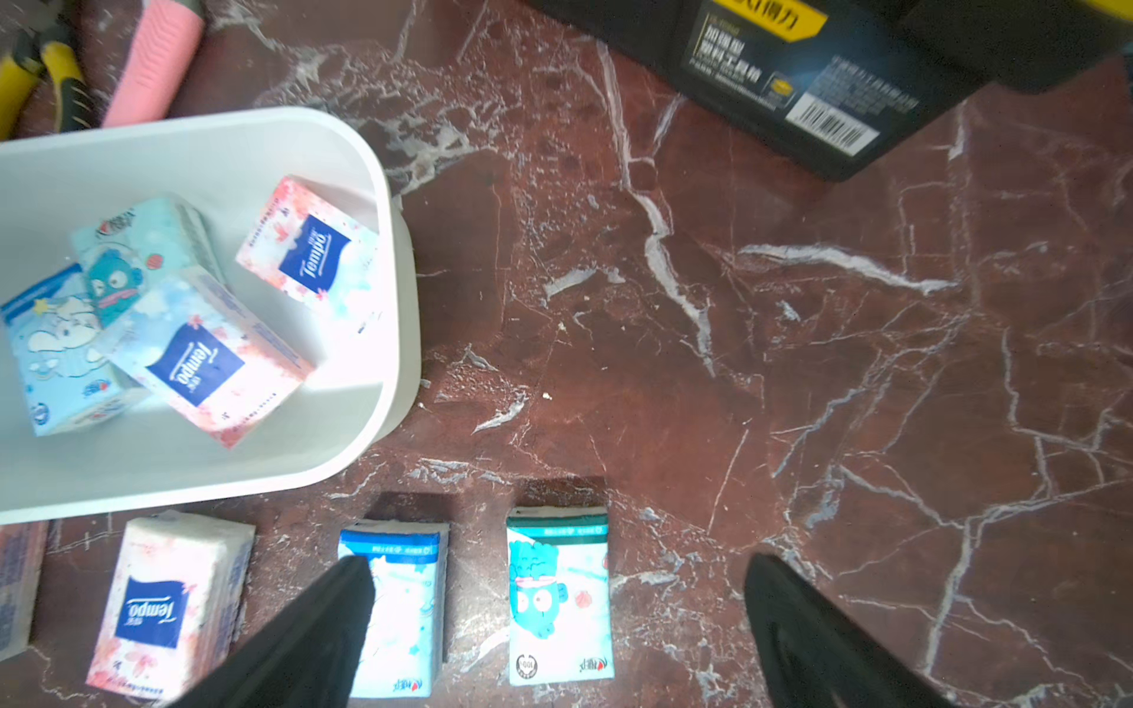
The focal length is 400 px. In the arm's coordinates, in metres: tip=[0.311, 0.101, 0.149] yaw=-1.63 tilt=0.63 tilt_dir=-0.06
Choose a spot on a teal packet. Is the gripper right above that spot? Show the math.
Teal packet: pixel (557, 593)
Going straight down, the gripper lands at: (558, 484)
Error right in the picture ≈ 0.000 m
Error up in the picture ≈ -0.045 m
Picture right, in the arm's axes = (cos(yaw), sin(yaw)) = (cos(-1.63), sin(-1.63)) = (-0.059, -0.998)
Picture up, in the arm's axes = (-sin(yaw), cos(yaw)) = (0.998, -0.059)
Move = error right × picture right + error up × picture up = 0.000 × (-0.059, -0.998) + (-0.045) × (0.998, -0.059) = (-0.045, 0.003) m
Goal = tip + move = (0.311, 0.101) + (-0.045, 0.003) = (0.266, 0.104) m
Length of the move = √((-0.045)² + 0.003²) = 0.045 m
Lined up (within 0.02 m)? 0.045 ≥ 0.02, so no
